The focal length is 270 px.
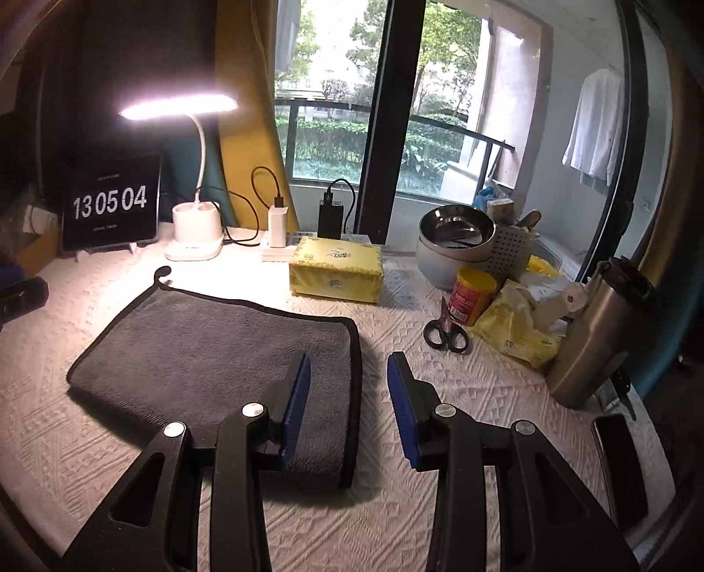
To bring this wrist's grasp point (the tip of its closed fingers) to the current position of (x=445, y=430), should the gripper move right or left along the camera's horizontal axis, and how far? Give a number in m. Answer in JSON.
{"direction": "right", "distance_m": 0.027}

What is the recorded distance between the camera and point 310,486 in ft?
0.528

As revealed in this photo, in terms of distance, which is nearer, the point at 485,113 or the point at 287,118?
the point at 287,118

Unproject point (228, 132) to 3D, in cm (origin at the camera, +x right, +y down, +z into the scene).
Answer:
(-20.2, -26.0, 36.9)

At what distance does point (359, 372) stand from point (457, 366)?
0.393ft

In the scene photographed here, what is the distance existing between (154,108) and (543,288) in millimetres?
561

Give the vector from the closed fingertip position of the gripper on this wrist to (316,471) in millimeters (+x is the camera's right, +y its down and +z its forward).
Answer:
(-23, 90, 25)

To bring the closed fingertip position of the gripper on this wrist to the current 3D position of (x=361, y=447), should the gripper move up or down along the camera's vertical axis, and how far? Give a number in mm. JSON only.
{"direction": "down", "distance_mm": 95}

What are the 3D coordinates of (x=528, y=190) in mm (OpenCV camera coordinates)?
(1502, -805, 1794)

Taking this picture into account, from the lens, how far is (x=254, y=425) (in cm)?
6.8

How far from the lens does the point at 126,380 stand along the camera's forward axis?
0.590 feet

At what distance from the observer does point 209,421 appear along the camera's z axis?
17.0 centimetres

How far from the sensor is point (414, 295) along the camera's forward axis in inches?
15.67

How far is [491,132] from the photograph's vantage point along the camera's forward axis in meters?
1.950

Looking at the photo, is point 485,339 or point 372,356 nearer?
point 372,356

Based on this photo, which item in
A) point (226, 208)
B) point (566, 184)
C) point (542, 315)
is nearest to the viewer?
point (542, 315)

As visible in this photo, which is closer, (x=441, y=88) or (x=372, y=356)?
(x=372, y=356)

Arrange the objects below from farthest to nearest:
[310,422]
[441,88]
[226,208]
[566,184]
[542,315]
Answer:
[441,88] → [566,184] → [226,208] → [542,315] → [310,422]

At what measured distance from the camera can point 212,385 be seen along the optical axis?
209 millimetres

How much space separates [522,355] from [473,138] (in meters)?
2.282

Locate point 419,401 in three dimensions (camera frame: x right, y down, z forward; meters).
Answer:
(0.024, 0.038, 0.082)

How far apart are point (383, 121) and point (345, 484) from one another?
60.9 cm

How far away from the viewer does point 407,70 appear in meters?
0.423

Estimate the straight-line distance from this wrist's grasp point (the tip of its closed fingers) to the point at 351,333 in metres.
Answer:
0.155

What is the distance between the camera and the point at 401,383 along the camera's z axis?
0.094m

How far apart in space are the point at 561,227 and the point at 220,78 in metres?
2.640

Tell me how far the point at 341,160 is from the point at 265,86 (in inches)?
68.43
